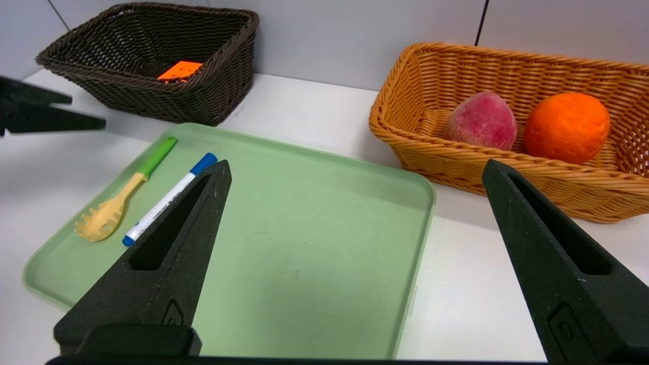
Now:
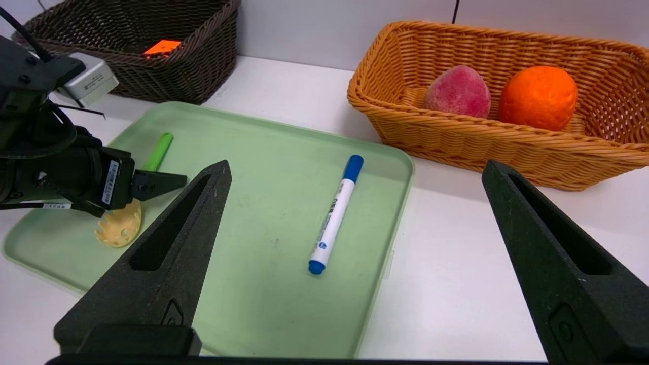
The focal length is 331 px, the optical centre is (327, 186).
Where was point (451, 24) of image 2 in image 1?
[474, 46]
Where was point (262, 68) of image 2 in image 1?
[281, 86]
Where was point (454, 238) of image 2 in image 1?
[479, 271]
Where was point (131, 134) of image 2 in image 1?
[148, 156]
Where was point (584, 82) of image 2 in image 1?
[615, 107]
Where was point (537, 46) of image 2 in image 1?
[565, 70]
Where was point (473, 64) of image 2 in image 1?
[497, 87]
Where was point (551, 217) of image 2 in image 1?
on the gripper
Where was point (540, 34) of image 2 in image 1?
[568, 58]
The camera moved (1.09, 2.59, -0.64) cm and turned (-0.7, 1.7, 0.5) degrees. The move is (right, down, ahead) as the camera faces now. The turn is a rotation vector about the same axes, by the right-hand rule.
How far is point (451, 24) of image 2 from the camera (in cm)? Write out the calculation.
Same point in image 1: (474, 46)
Lens distortion: small
Without the rotation = (474, 46) rotated by (0.7, -1.7, -0.5) degrees = (462, 42)
Parallax in y = 42 − 24 = 18 px
Pixels from centre = 42 − 186 = -144 px
Depth = (focal length × move down − pixels from centre × move ahead) ÷ parallax = (331 × 2.59 − (-144) × (-0.64)) ÷ 18 = (857.29 − 92.16) ÷ 18 = 765.13 ÷ 18 = 42.5 cm
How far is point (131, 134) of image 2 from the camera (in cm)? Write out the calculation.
Same point in image 1: (148, 156)
Lens distortion: small
Without the rotation = (148, 156) rotated by (0.7, -1.7, -0.5) degrees = (135, 153)
Parallax in y = 153 − 134 = 19 px
Pixels from centre = 153 − 186 = -33 px
Depth = (focal length × move down − pixels from centre × move ahead) ÷ parallax = (331 × 2.59 − (-33) × (-0.64)) ÷ 19 = (857.29 − 21.12) ÷ 19 = 836.17 ÷ 19 = 44.0 cm
